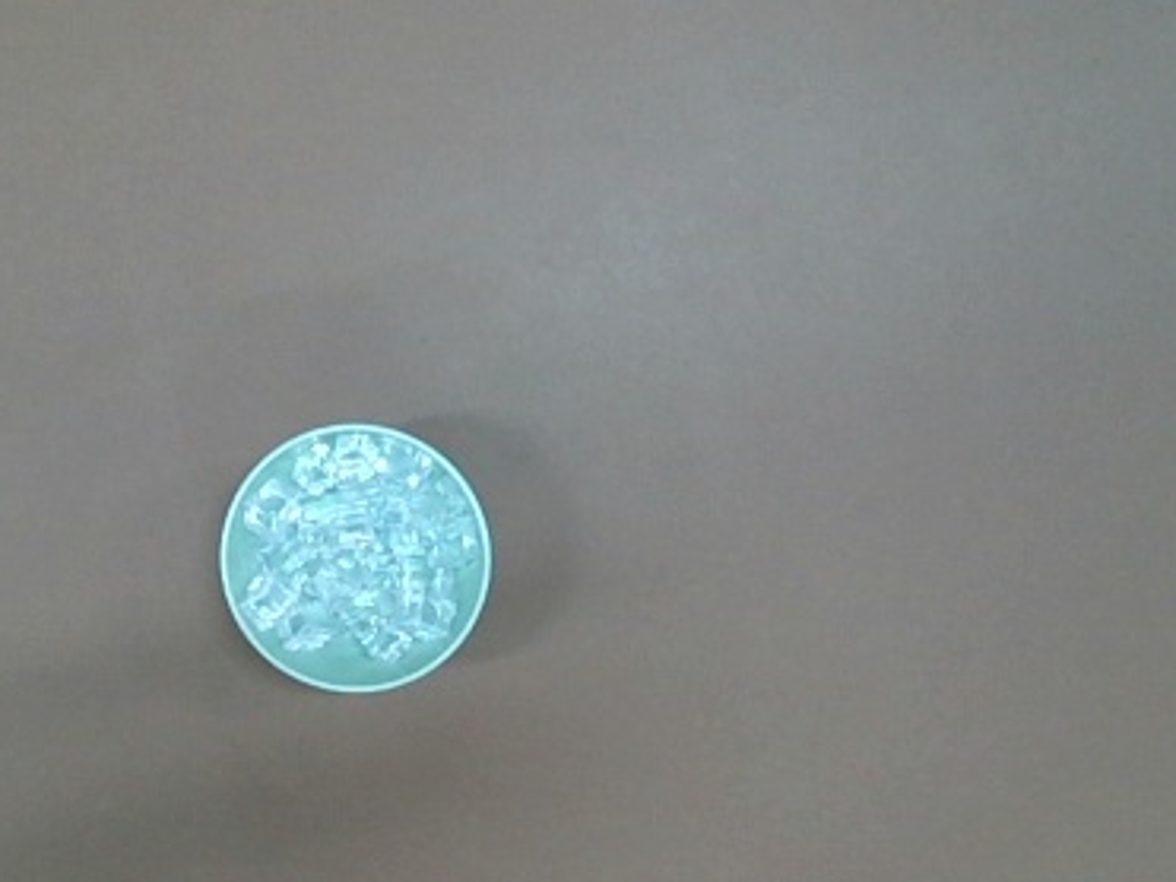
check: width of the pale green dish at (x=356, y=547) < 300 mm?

yes

